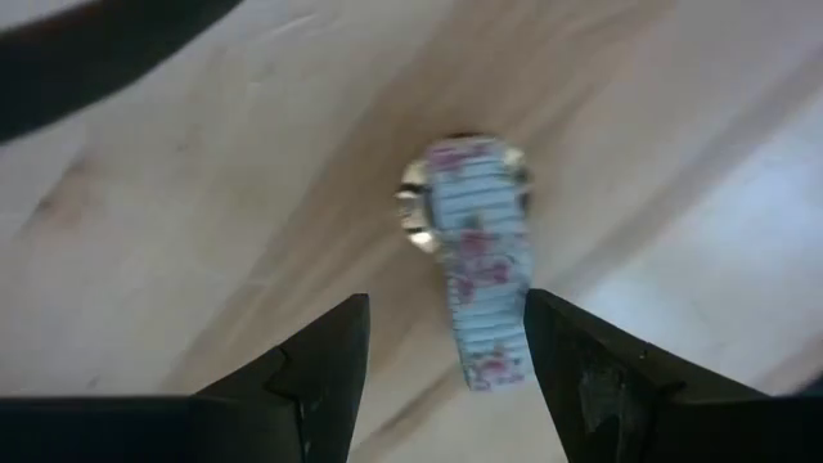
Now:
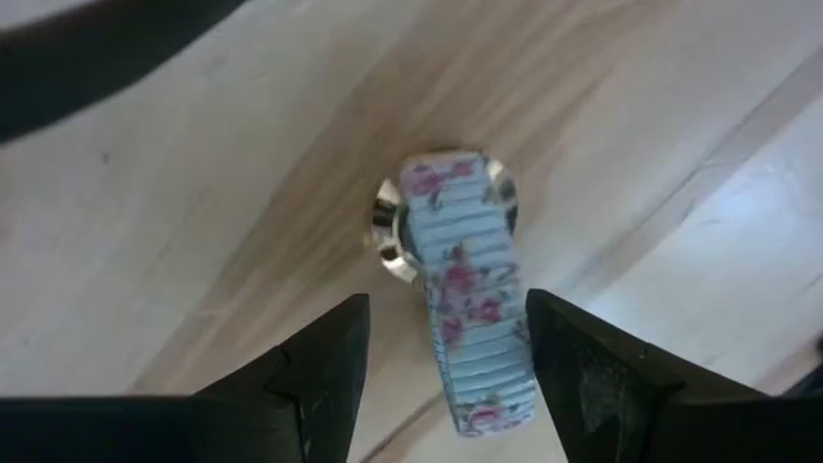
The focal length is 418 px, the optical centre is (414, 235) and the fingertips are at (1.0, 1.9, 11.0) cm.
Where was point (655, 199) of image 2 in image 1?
[657, 191]
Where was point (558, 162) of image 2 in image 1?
[566, 153]
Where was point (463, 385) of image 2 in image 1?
[474, 335]
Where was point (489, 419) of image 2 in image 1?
[496, 371]
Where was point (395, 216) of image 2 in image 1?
[419, 195]
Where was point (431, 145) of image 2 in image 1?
[453, 132]
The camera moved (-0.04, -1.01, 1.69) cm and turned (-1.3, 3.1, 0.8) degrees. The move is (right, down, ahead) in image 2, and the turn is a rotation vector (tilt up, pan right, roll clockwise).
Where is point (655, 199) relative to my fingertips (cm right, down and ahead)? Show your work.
In image 1: (657, 191)
Lens distortion: small
Corrected for the turn = (657, 191) rotated by (1.3, -3.1, -0.8) degrees = (628, 180)
Parallax in x = 628 − 655 = -27 px
Pixels from centre = 628 − 414 = 214 px
Depth = (focal length × move right − pixels from centre × move ahead) ÷ parallax = (418 × (-0.04) − 214 × 1.69) ÷ (-27) = (-16.72 − 361.66) ÷ (-27) = -378.38 ÷ (-27) = 14.0 cm
Right of the camera = (x − centre x) × depth ÷ focal length = (655 − 414) × 14.0 ÷ 418 = 8.1 cm
Down from the camera = (y − centre y) × depth ÷ focal length = (199 − 235) × 14.0 ÷ 418 = -1.2 cm
Offset = (right, down, depth) − fingertips = (8.1, -1.2, 14.0) − (1.0, 1.9, 11.0) = (7.1, -3.1, 3.0) cm
Would the fingertips close on that exact spot? no
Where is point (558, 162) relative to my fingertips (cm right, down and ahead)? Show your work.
In image 1: (566, 153)
Lens distortion: small, but the point shifts too little to triangulate reliably
Estimated depth ≈ 13.0 cm
Right of the camera = (x − centre x) × depth ÷ focal length = (558 − 414) × 13.0 ÷ 418 = 4.5 cm
Down from the camera = (y − centre y) × depth ÷ focal length = (162 − 235) × 13.0 ÷ 418 = -2.3 cm
Offset = (right, down, depth) − fingertips = (4.5, -2.3, 13.0) − (1.0, 1.9, 11.0) = (3.5, -4.2, 2.0) cm
Would the fingertips close on that exact spot? no
